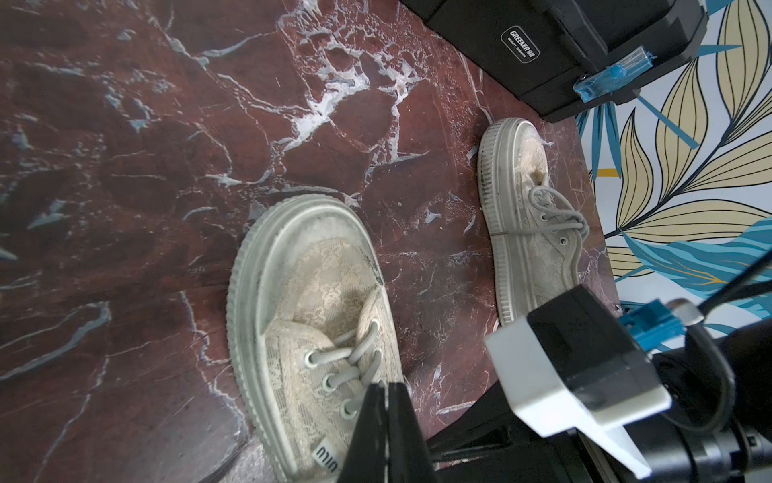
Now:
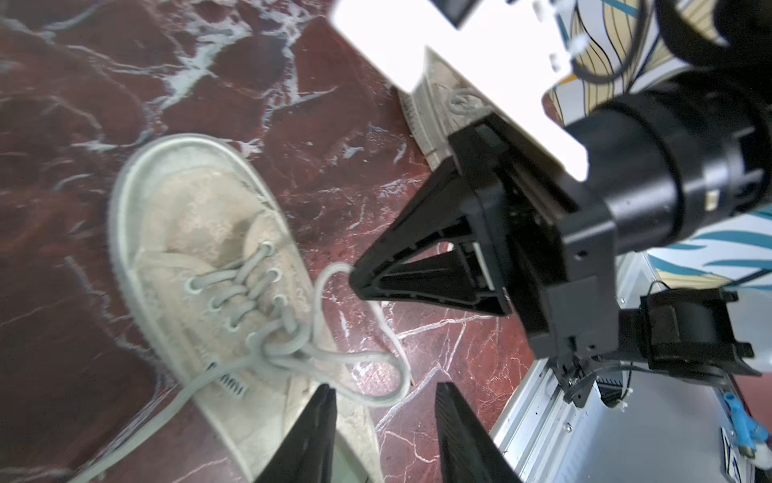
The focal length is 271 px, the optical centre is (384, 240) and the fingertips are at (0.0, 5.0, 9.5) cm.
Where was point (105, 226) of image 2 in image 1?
[224, 269]
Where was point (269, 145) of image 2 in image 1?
[367, 200]
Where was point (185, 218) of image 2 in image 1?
[309, 282]
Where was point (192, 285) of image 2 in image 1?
[311, 359]
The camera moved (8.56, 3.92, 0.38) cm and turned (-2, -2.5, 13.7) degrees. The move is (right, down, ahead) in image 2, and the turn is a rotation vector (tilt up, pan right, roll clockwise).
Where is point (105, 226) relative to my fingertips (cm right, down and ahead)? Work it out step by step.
Same point in image 1: (224, 269)
Lens distortion: small
With the camera's turn undone = (224, 269) rotated by (2, 2.5, -13.7) degrees = (250, 294)
Parallax in x = 250 - 105 = 145 px
Pixels from centre = 250 - 384 = -134 px
Depth = (focal length · move right - pixels from centre · move ahead) / parallax = (271 · 8.56 - (-134) · 0.38) / 145 = (2319.76 - (-50.92)) / 145 = 2370.68 / 145 = 16.3 cm
Right of the camera = (x - centre x) · depth / focal length = (105 - 384) · 16.3 / 271 = -16.8 cm
Down from the camera = (y - centre y) · depth / focal length = (226 - 240) · 16.3 / 271 = -0.8 cm
From the fingertips = (right, down, depth) - fingertips = (-16.8, -0.8, 16.3) - (0.0, 5.0, 9.5) = (-16.8, -5.8, 6.8) cm
Is that point where the fingertips would close? no
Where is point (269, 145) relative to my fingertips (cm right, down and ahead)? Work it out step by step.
Same point in image 1: (367, 200)
Lens distortion: small
With the camera's turn undone = (367, 200) rotated by (2, 2.5, -13.7) degrees = (369, 194)
Parallax in x = 369 - 269 = 100 px
Pixels from centre = 369 - 384 = -15 px
Depth = (focal length · move right - pixels from centre · move ahead) / parallax = (271 · 8.56 - (-15) · 0.38) / 100 = (2319.76 - (-5.7)) / 100 = 2325.46 / 100 = 23.3 cm
Right of the camera ≈ -9.9 cm
Down from the camera ≈ -7.7 cm
From the fingertips = (right, down, depth) - fingertips = (-9.9, -7.7, 23.3) - (0.0, 5.0, 9.5) = (-9.9, -12.7, 13.8) cm
Is that point where the fingertips would close? no
